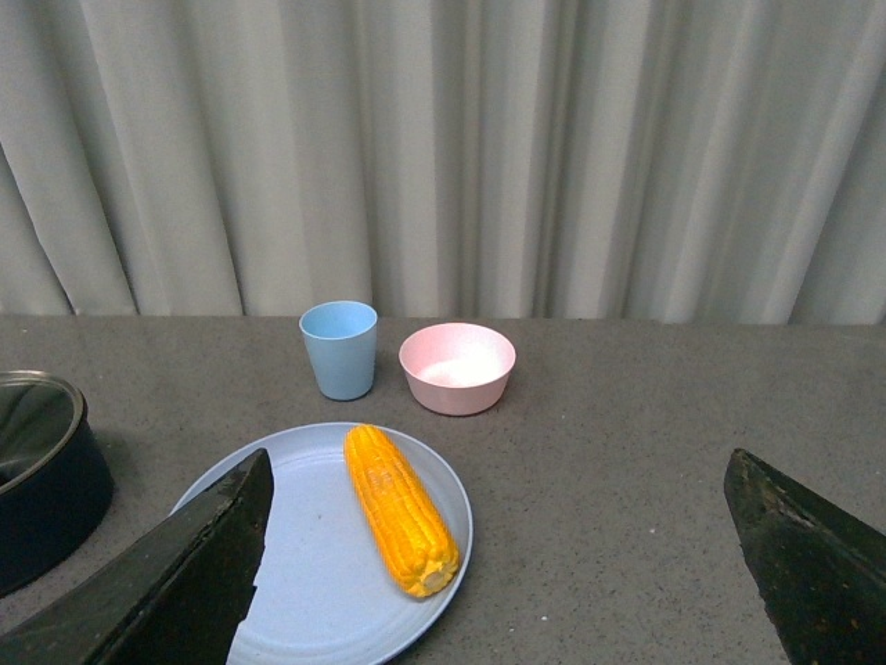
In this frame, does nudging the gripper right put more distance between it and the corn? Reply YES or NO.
YES

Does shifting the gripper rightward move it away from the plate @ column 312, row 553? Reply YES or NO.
YES

